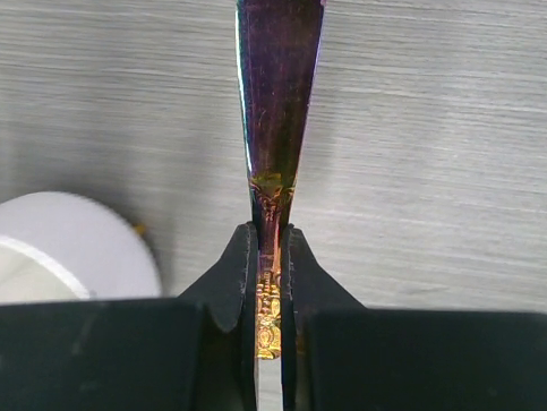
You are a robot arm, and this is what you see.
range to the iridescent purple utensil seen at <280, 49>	0.104 metres.
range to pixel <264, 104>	0.112 metres.
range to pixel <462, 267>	0.309 metres.
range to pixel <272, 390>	0.374 metres.
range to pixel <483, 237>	0.299 metres.
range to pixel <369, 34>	0.263 metres.
